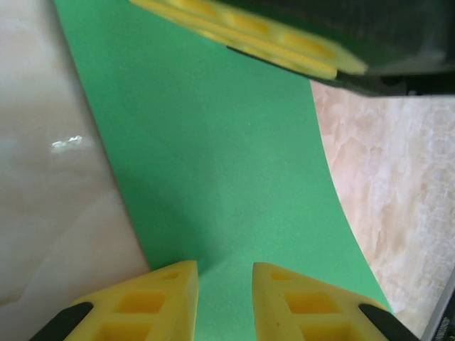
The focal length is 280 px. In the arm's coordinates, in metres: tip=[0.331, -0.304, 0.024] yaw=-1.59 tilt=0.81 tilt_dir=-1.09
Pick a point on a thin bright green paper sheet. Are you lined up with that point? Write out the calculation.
Thin bright green paper sheet: at (209, 129)
Going straight down, the gripper lands at: (210, 267)
Gap right in the picture: about -0.001 m
Gap up in the picture: about 0.048 m
Picture right, in the arm's axes = (cos(yaw), sin(yaw)) = (cos(-1.59), sin(-1.59)) = (-0.019, -1.000)
Picture up, in the arm's axes = (-sin(yaw), cos(yaw)) = (1.000, -0.019)
Move = gap right * picture right + gap up * picture up = -0.001 * (-0.019, -1.000) + 0.048 * (1.000, -0.019) = (0.048, 0.000) m
Target = tip + move = (0.331, -0.304) + (0.048, 0.000) = (0.379, -0.304) m
Distance to move = sqrt(0.048^2 + 0.000^2) = 0.048 m
Lined up (within 0.02 m)? 0.048 >= 0.02, so no
